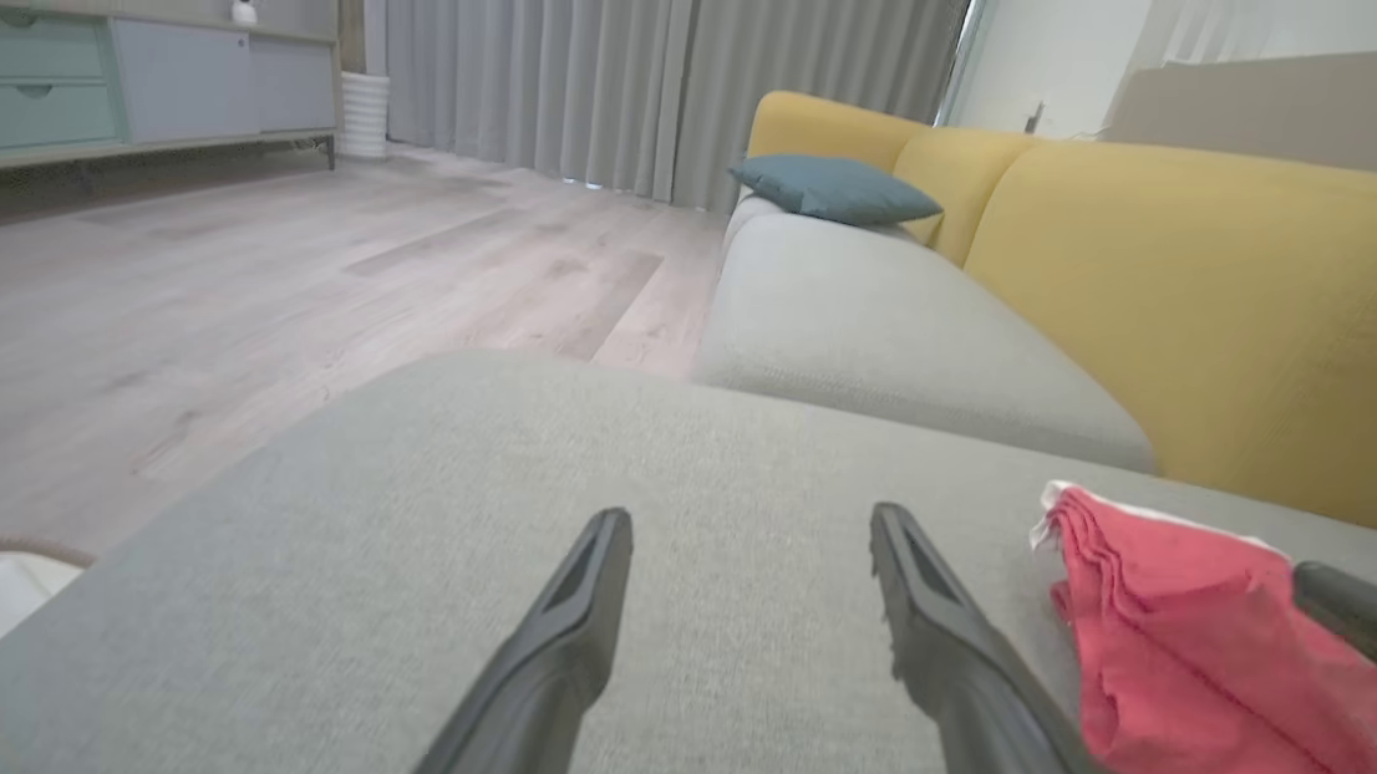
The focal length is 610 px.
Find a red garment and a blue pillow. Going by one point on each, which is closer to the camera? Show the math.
Red garment: pixel (1236, 708), depth ≈ 22.2 cm
Blue pillow: pixel (827, 188), depth ≈ 163.6 cm
Comparison: 22.2 < 163.6
Answer: red garment
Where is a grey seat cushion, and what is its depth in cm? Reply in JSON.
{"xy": [196, 721], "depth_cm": 19.2}
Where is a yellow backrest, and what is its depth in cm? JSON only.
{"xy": [1291, 304], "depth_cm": 62.8}
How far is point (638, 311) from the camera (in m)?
1.762
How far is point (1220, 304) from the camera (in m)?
0.722
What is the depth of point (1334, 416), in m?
0.609
